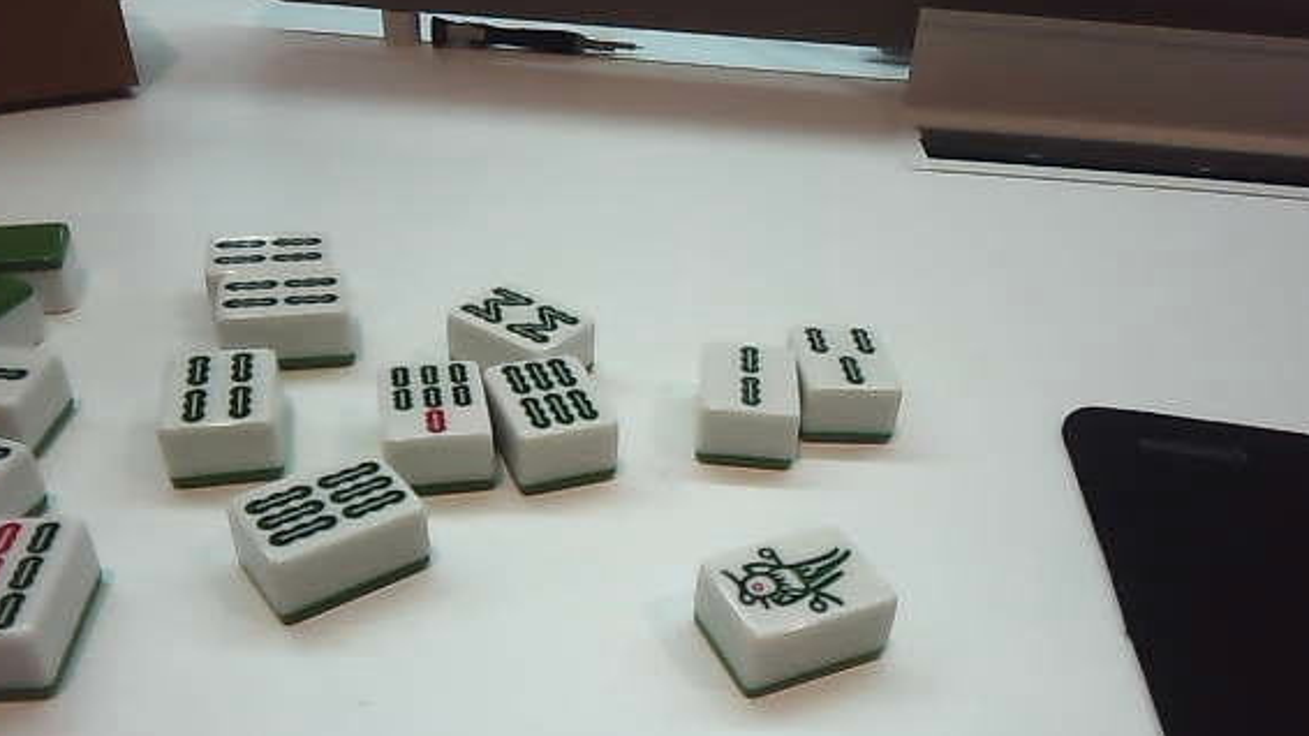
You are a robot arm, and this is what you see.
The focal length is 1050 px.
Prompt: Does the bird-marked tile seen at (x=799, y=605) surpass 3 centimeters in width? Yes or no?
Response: Yes

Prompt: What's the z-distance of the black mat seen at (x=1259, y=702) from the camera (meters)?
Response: 0.273 meters

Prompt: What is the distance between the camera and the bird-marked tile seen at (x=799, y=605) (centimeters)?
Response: 26.4 centimeters

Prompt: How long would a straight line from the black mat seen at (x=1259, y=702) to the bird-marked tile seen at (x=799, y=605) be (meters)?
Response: 0.123 meters

